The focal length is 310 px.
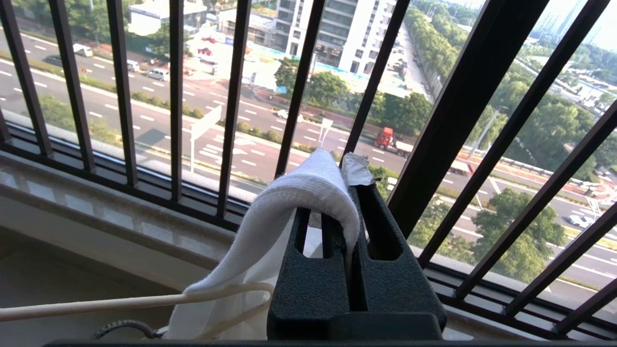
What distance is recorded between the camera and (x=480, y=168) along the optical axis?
487 millimetres

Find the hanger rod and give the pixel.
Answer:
[120, 303]

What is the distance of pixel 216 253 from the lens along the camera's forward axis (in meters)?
0.579
